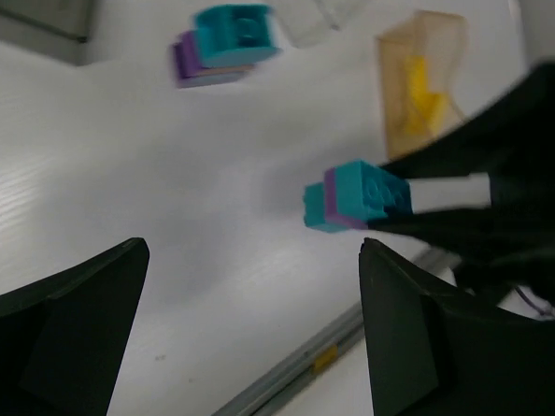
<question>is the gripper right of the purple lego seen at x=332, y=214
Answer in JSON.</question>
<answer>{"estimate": false}</answer>
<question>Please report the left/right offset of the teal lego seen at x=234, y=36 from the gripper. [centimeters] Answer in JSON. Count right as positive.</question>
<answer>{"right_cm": -1.1}</answer>
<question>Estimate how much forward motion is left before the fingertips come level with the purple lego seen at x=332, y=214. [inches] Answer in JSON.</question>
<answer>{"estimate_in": 2.6}</answer>
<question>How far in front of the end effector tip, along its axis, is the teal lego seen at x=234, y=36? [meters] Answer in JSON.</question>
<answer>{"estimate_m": 0.170}</answer>
